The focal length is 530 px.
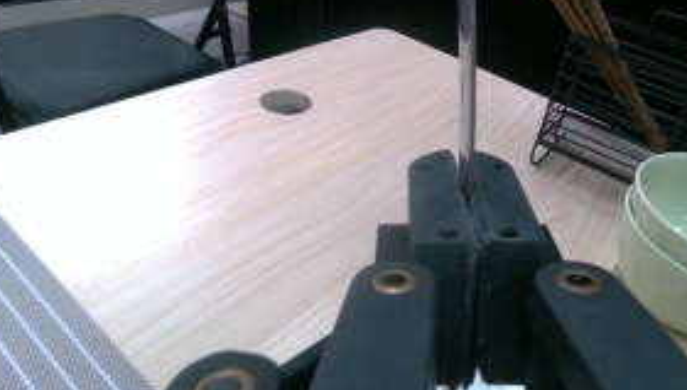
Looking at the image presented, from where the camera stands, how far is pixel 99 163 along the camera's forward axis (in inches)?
16.55

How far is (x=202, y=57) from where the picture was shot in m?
1.089

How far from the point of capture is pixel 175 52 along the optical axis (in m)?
1.083

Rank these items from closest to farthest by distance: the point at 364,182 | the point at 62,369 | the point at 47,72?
1. the point at 62,369
2. the point at 364,182
3. the point at 47,72

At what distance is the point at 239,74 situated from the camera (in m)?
0.555

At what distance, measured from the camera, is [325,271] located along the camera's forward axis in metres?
0.352

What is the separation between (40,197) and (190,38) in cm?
136.0

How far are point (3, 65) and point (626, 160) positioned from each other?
998mm

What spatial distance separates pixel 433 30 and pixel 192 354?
1243 mm

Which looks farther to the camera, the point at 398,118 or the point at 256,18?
the point at 256,18

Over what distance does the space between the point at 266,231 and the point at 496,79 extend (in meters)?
0.373

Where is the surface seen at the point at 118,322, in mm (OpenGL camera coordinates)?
(-121, -69, -311)

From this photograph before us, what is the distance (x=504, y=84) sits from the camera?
0.610 m

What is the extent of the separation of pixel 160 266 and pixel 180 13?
1.609 meters

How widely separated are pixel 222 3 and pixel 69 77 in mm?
312

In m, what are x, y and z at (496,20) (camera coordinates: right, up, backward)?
(0.372, 0.423, -1.233)

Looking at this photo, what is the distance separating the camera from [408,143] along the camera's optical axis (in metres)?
0.484

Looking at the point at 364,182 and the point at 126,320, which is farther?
the point at 364,182

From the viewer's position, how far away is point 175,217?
0.381 m

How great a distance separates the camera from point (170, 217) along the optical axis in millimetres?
381

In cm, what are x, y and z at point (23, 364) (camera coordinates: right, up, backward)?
(-15.7, -8.3, -28.8)

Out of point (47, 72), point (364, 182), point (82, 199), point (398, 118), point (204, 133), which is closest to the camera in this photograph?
point (82, 199)

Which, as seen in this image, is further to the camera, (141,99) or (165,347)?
(141,99)
